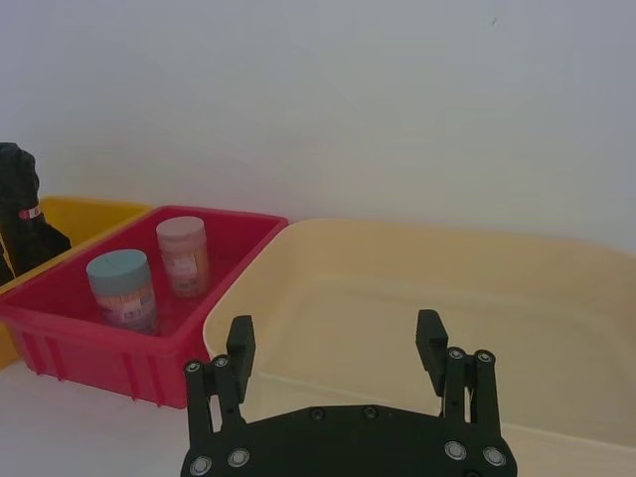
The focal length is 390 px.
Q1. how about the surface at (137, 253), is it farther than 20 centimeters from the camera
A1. yes

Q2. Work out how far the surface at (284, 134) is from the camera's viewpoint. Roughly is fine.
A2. 44 centimeters

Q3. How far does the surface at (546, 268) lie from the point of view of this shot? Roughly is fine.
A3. 40 centimeters

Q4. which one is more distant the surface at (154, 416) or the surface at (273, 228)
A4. the surface at (273, 228)

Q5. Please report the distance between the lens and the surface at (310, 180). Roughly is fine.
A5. 46 centimeters

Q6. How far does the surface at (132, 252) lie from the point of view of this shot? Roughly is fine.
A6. 36 centimeters

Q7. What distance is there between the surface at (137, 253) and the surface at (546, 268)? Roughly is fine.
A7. 40 centimeters

